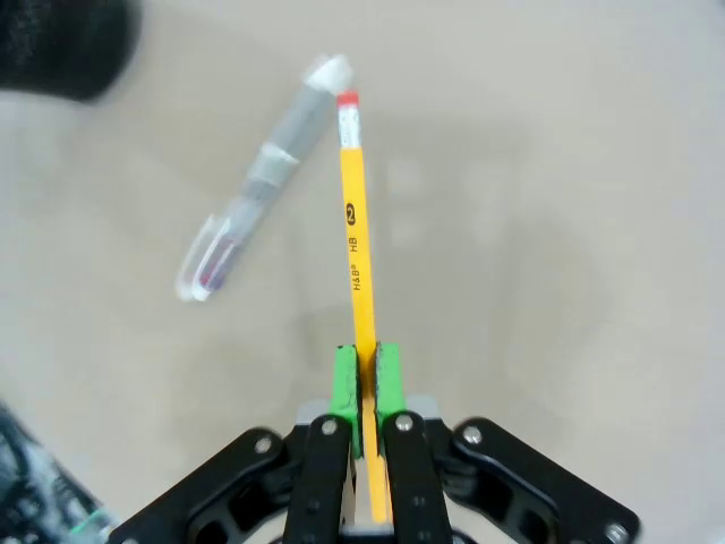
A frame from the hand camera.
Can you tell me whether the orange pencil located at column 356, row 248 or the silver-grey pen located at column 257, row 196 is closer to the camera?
the orange pencil

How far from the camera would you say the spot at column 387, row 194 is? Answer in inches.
7.4 inches

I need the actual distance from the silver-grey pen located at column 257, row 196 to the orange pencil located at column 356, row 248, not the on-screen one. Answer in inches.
3.3 inches

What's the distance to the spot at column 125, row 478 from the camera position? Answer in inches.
10.3 inches

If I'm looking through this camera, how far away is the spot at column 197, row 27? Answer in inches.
6.9 inches

